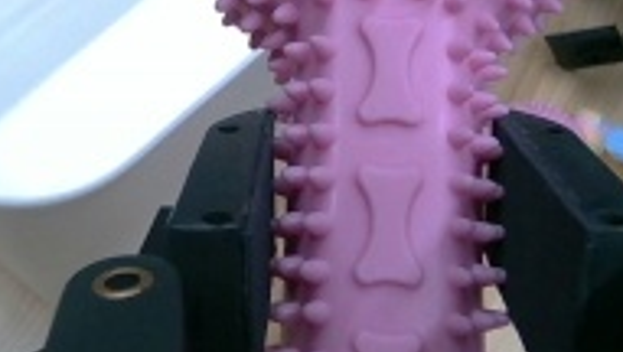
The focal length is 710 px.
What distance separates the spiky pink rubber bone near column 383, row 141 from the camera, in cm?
8.0cm or so.
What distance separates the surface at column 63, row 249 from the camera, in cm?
20.7cm or so.
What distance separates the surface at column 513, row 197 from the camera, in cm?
8.5cm or so.
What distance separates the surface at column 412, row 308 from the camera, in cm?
7.6cm or so.
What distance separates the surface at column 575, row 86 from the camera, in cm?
39.4cm or so.
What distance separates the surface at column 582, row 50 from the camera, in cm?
37.7cm or so.
